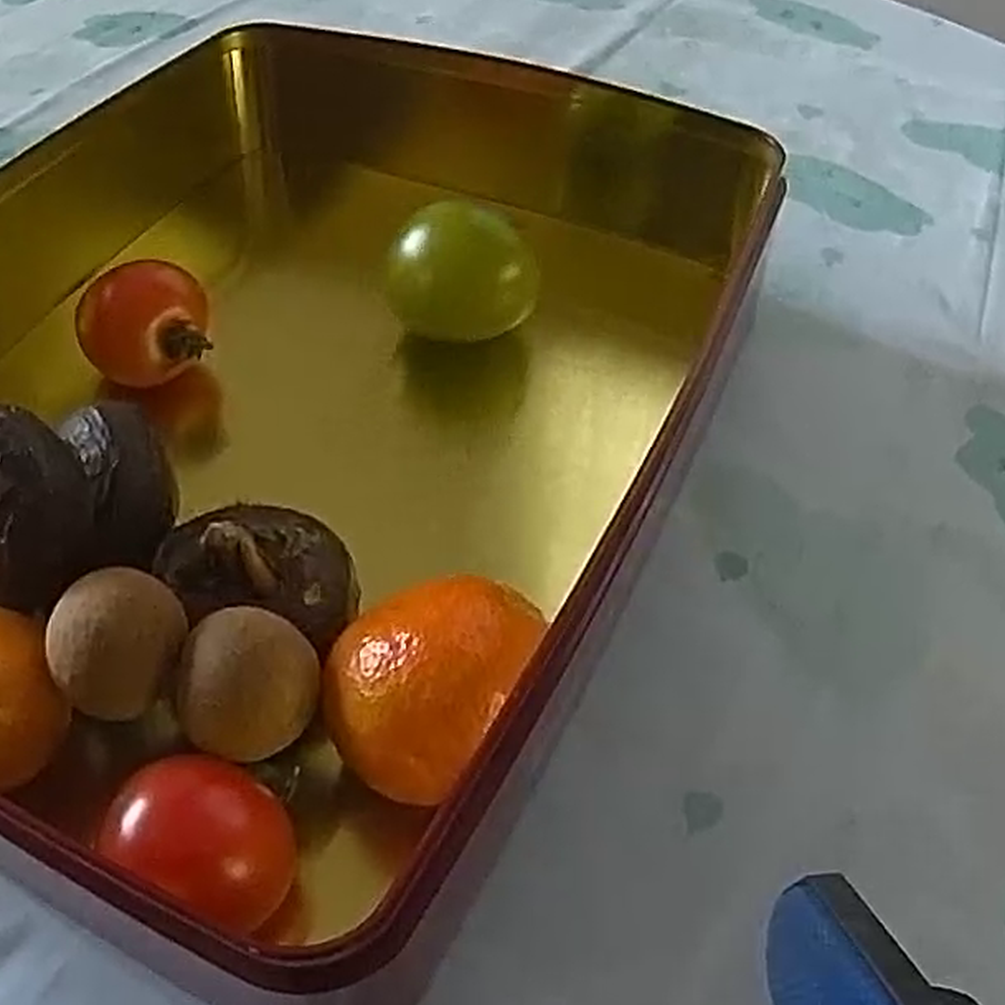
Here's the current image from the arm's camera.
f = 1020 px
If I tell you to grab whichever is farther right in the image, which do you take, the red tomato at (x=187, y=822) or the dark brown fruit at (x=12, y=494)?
the red tomato
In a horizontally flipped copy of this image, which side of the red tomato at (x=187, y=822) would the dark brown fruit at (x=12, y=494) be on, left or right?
right
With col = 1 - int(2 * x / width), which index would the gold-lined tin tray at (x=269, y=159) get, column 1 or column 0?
column 1
